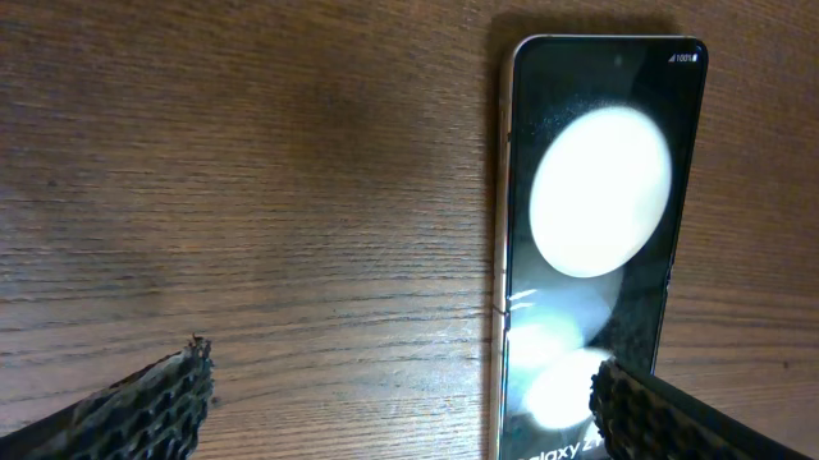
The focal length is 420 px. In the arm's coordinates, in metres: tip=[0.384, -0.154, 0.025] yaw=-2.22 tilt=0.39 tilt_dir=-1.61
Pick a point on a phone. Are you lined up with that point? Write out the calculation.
Phone: at (602, 93)
Where the gripper would land: (369, 313)
Error right in the picture ≈ 0.070 m
Error up in the picture ≈ 0.067 m
Picture right, in the arm's axes = (cos(yaw), sin(yaw)) = (cos(-2.22), sin(-2.22)) = (-0.605, -0.797)
Picture up, in the arm's axes = (-sin(yaw), cos(yaw)) = (0.797, -0.605)
Move = error right × picture right + error up × picture up = 0.070 × (-0.605, -0.797) + 0.067 × (0.797, -0.605) = (0.011, -0.096) m
New position = tip + move = (0.384, -0.154) + (0.011, -0.096) = (0.395, -0.250) m
Length of the move = √(0.011² + (-0.096)²) = 0.097 m
Lined up (within 0.02 m)? 0.097 ≥ 0.02, so no
